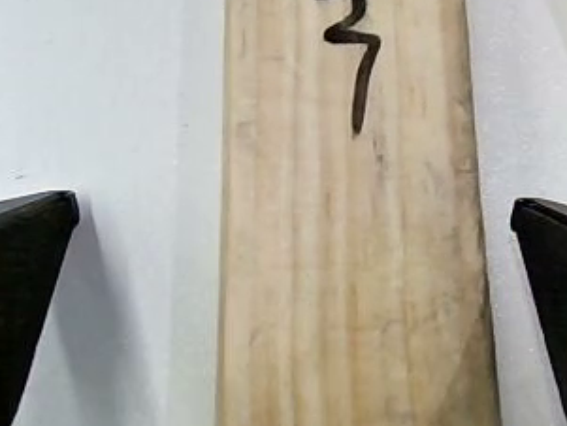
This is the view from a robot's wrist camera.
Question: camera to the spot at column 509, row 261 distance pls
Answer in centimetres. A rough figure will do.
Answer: 10 cm

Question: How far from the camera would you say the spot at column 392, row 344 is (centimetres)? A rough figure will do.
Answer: 8 cm

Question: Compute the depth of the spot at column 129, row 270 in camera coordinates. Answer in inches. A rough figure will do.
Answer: 4 in

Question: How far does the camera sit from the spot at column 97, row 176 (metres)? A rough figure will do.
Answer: 0.10 m

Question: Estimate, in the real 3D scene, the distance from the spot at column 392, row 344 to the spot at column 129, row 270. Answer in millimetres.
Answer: 48 mm

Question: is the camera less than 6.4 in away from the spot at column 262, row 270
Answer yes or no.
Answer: Yes

